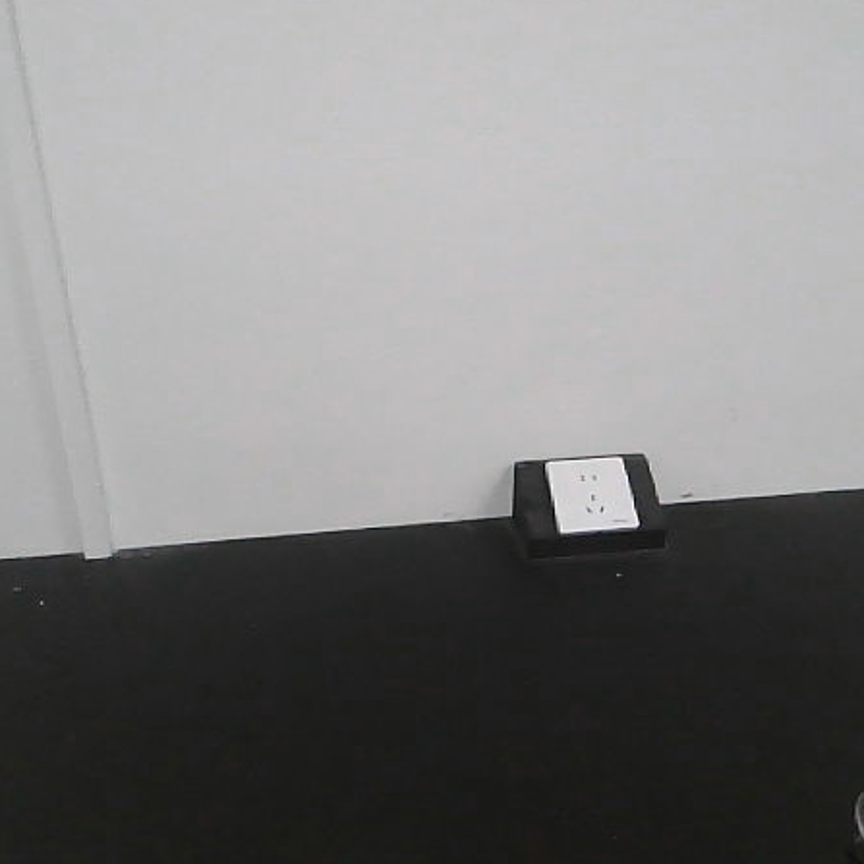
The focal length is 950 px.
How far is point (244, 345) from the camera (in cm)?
92.4
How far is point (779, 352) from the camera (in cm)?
102.5
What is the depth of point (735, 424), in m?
1.048
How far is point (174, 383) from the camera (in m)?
0.934
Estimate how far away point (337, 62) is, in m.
0.837
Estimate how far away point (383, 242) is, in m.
0.907
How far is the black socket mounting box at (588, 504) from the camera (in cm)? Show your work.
Edge pixels: (585, 456), (592, 553)
Real size ≈ 10.7 cm
Apparent size = √((592 − 585)² + (553 − 456)²) = 97 px
Distance = focal length × real size / apparent size = 950 × 10.7 / 97 = 104.8 cm
